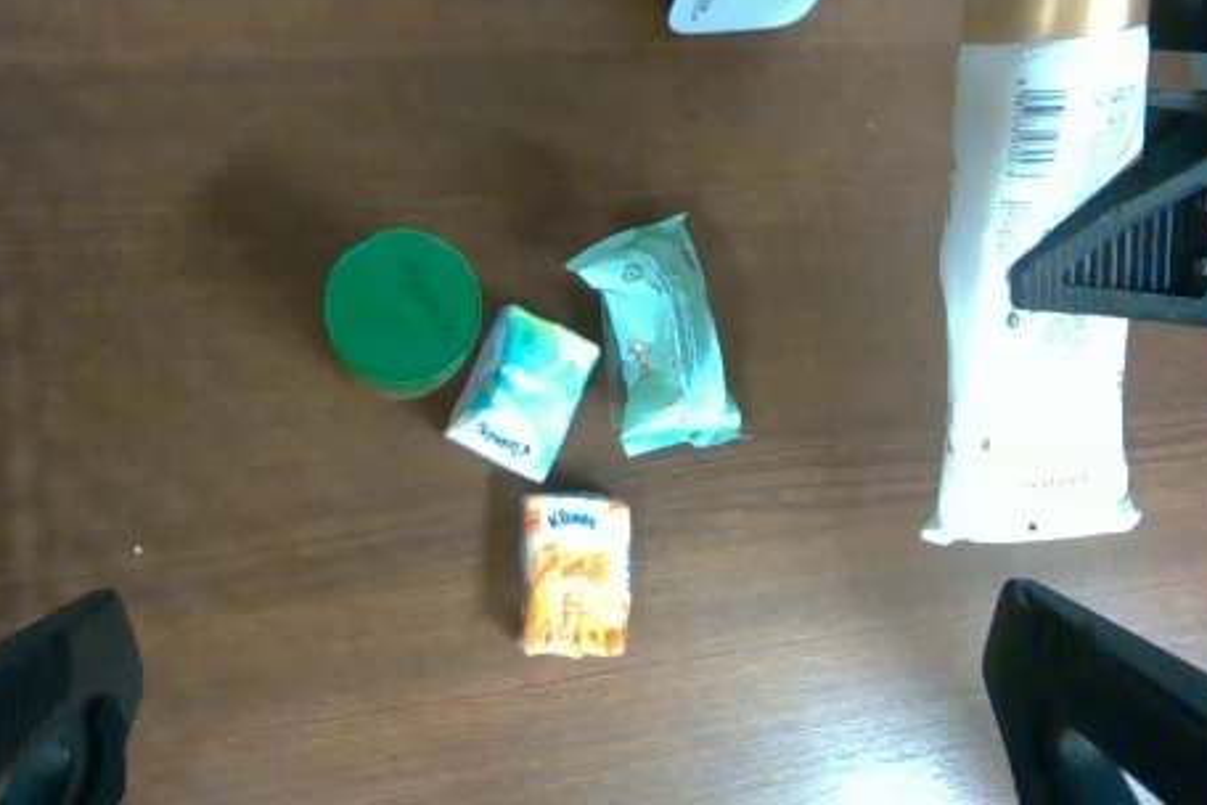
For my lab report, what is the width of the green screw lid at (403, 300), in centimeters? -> 6.5 centimeters wide.
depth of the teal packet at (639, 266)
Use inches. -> Around 16.8 inches.
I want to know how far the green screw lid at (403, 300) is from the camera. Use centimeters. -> The green screw lid at (403, 300) sits about 36.2 centimeters away.
